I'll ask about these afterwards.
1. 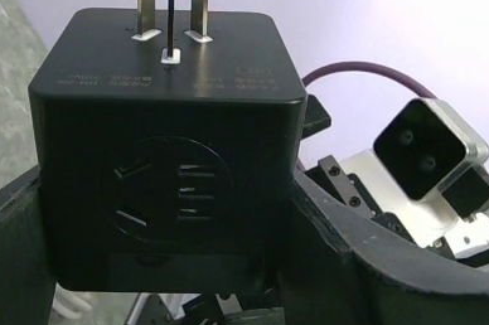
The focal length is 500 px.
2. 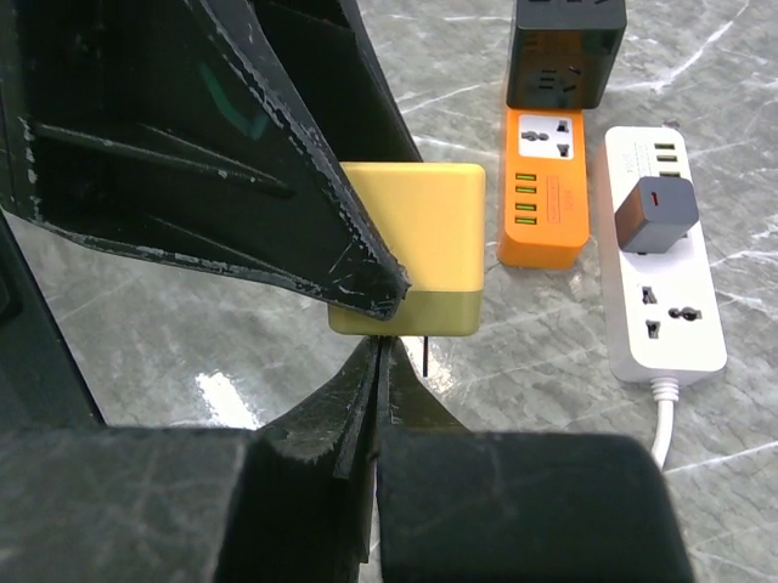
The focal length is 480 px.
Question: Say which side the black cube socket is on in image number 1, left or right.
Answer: left

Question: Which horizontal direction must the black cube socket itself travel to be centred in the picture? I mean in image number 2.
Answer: left

